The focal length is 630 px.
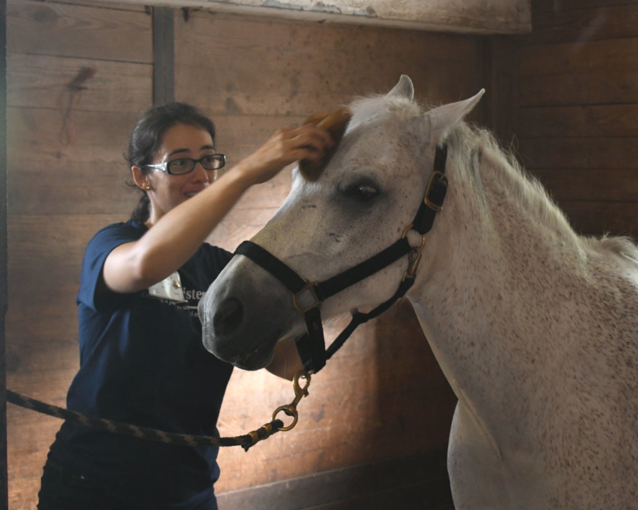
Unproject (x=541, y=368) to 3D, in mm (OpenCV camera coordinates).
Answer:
(376, 193, 1072)

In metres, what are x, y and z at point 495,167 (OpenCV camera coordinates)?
(0.32, -0.16, 1.15)

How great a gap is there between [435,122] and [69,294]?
1436 mm

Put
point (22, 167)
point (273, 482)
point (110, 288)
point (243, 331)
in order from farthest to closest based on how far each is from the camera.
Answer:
point (273, 482)
point (22, 167)
point (110, 288)
point (243, 331)

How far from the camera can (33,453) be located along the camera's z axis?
203cm

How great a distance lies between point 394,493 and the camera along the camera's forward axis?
2795 mm

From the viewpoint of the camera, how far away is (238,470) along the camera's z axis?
2418mm

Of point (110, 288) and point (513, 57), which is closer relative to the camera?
point (110, 288)

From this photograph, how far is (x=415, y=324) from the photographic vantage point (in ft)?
9.12

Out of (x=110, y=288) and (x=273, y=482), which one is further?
(x=273, y=482)

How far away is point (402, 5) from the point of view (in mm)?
2393

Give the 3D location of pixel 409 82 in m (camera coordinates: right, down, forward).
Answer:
(0.19, -0.36, 1.31)

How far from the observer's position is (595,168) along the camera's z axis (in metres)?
2.59

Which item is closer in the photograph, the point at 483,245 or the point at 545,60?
the point at 483,245

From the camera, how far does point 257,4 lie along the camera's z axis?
212cm

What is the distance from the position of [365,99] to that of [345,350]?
1593mm

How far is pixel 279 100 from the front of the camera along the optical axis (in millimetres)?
2402

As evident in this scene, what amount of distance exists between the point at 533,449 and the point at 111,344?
2.77 feet

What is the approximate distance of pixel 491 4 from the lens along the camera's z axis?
2.59 metres

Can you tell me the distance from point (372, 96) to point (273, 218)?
1.23ft

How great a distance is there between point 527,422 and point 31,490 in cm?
169

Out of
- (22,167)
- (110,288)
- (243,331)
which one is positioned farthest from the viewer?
(22,167)

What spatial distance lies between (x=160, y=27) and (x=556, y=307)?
1648 mm
